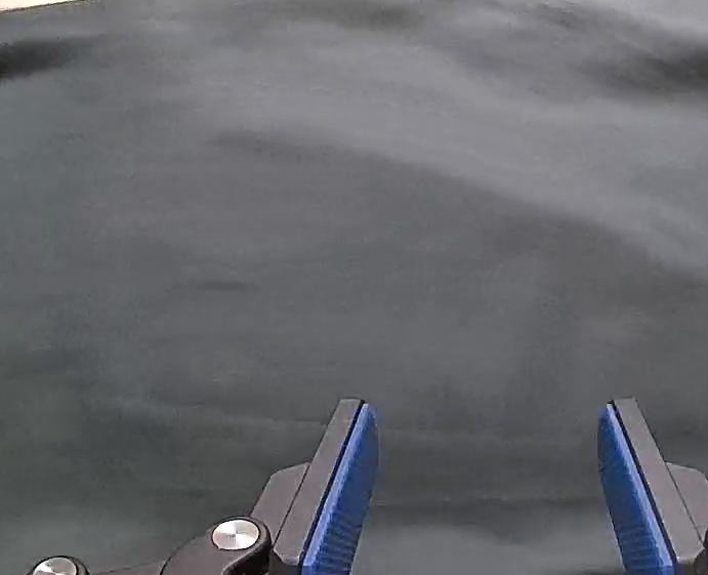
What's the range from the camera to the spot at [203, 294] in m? 0.158
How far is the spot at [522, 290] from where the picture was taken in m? 0.165
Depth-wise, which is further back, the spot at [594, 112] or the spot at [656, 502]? spot at [594, 112]
